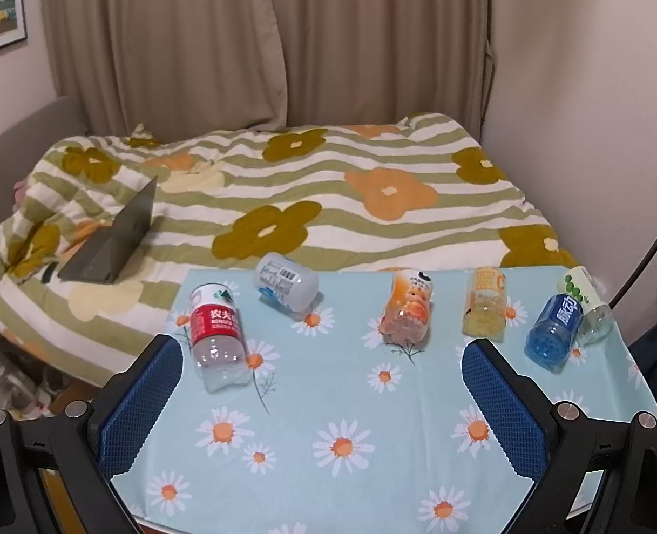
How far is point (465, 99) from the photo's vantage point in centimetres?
138.3

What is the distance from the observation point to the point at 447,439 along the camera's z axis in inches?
12.30

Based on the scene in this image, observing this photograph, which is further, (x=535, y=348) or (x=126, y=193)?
(x=126, y=193)

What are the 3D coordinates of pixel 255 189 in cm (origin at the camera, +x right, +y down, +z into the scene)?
(-23.9, -25.2, 105.0)

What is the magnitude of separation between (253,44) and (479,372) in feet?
4.79

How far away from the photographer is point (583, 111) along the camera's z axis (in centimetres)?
70.1

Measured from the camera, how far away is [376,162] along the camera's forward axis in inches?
43.95

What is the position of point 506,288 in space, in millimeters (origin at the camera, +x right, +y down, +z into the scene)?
(240, 32, 404)

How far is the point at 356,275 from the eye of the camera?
1.638ft

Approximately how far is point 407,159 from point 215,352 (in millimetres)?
1025

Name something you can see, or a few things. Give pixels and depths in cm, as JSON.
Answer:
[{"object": "striped flower duvet", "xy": [305, 189], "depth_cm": 97.1}, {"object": "daisy-print table", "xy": [341, 486], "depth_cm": 28.3}, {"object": "open laptop", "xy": [116, 243], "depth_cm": 70.4}]

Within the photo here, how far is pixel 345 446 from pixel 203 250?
26.14 inches

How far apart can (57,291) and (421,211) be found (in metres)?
1.08

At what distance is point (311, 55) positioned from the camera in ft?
4.19

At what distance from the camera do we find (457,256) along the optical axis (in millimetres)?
660

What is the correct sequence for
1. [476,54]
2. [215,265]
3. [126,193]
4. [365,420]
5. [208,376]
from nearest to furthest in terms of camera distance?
[365,420]
[208,376]
[215,265]
[126,193]
[476,54]

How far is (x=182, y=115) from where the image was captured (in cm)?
139.9

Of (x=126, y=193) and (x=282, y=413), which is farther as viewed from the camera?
(x=126, y=193)
